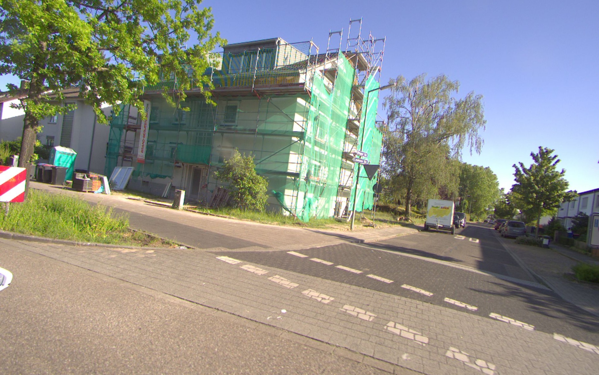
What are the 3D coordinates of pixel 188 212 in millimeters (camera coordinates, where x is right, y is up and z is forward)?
(-4684, -643, 12880)

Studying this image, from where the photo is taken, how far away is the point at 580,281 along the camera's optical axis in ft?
29.7

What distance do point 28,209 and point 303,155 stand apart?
1042 centimetres

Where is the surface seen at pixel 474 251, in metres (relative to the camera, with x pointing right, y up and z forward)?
(8.17, -2.52, 14.51)

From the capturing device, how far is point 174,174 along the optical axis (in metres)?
20.9

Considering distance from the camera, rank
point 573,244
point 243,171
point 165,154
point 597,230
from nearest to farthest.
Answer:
point 597,230 < point 243,171 < point 165,154 < point 573,244

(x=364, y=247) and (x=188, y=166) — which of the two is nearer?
(x=364, y=247)

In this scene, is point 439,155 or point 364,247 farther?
point 439,155

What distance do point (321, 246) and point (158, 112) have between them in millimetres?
16740

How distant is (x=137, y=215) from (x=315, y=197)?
38.3ft

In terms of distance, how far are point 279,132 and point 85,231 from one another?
10.3 m

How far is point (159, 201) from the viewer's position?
1576 cm

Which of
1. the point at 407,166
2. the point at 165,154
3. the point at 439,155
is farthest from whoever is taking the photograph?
the point at 407,166

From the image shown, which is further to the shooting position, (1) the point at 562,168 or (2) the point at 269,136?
(1) the point at 562,168

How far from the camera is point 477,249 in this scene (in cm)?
1600

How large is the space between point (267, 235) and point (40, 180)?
17446 mm

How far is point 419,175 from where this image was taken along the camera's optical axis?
32911mm

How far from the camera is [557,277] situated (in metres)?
9.94

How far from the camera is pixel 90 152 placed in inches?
1046

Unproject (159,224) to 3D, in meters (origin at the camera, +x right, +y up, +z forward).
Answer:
(-4.07, -0.80, 8.86)

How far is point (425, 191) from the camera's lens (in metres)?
31.8

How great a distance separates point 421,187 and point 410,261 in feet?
86.4

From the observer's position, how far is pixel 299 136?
15210 millimetres
